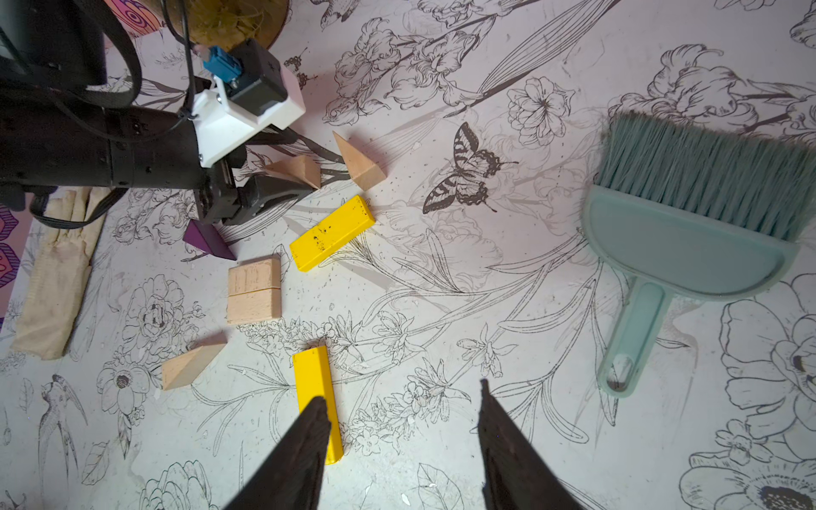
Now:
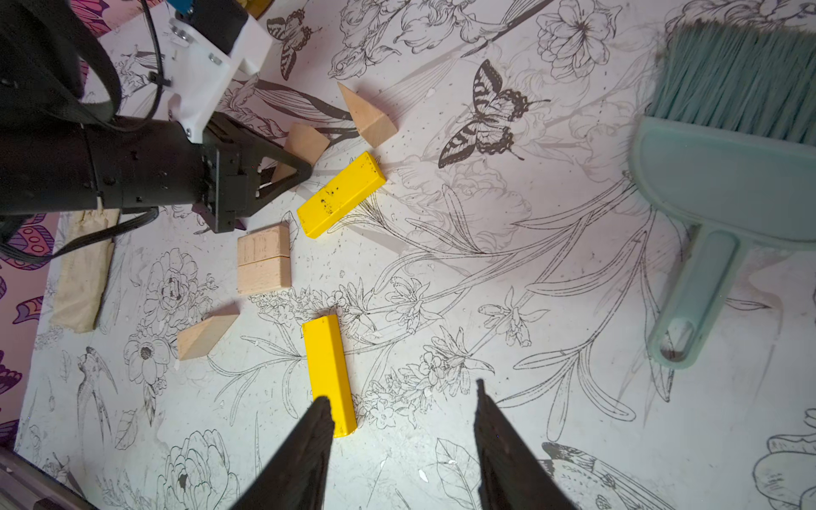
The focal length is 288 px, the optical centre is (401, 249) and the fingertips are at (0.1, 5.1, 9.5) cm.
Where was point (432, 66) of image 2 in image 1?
[418, 122]
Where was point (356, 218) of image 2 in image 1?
[346, 254]
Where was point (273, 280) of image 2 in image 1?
[264, 311]
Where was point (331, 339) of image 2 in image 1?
[320, 368]
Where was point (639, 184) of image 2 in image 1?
[589, 240]
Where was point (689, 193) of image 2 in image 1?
[628, 250]
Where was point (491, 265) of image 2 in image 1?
[469, 304]
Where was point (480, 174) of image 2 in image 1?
[459, 221]
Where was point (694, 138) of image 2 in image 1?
[629, 205]
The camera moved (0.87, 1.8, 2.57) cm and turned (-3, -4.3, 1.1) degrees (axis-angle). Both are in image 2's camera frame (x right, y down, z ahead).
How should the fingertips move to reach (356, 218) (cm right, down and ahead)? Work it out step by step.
In image 1: (346, 254)
Lens distortion: small, but non-square pixels can throw off triangulation
Depth ~ 27.3 cm
Right of the camera = (x - centre x) * depth / focal length = (356 - 401) * 27.3 / 288 = -4.3 cm
Down from the camera = (y - centre y) * depth / focal length = (218 - 249) * 27.3 / 288 = -2.9 cm
Offset = (right, down, depth) - fingertips = (-4.3, -2.9, 27.3) - (0.1, 5.1, 9.5) = (-4.4, -8.0, 17.8) cm
Would closing now pinch that exact spot? no
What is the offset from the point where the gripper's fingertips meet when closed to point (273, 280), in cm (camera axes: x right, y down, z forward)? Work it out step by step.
In image 1: (264, 311)
Lens distortion: small
With the camera's turn undone = (264, 311) rotated by (3, 4.3, -1.1) degrees = (292, 296)
Disparity in x = 292 - 273 = 19 px
Pixels from centre = 292 - 401 = -109 px
Depth = (focal length * move right - pixels from centre * move ahead) / disparity = (288 * 0.87 - (-109) * 2.57) / 19 = (250.56 - (-280.13)) / 19 = 530.69 / 19 = 27.9 cm
Right of the camera ~ -12.5 cm
Down from the camera ~ 2.8 cm
Offset = (right, down, depth) - fingertips = (-12.5, 2.8, 27.9) - (0.1, 5.1, 9.5) = (-12.6, -2.3, 18.4) cm
Would closing now pinch that exact spot? no
